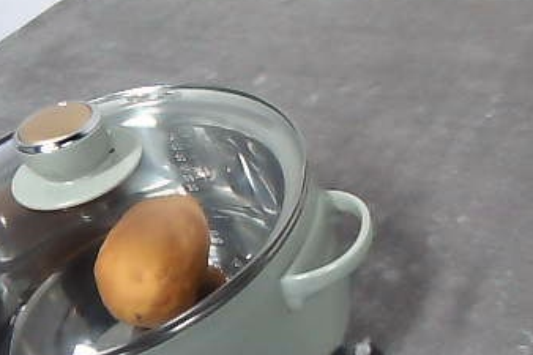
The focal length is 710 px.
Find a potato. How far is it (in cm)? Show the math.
Location: (152, 256)
Endpoints: (96, 261), (207, 261)
Size in the image = 207 - 96 = 111 px
True size ≈ 6.4 cm
Depth = focal length * true size / size in the image = 710 * 6.4 / 111 = 40.9 cm
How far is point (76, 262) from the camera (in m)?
0.490
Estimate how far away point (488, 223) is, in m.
0.534
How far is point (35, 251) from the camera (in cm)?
47.5
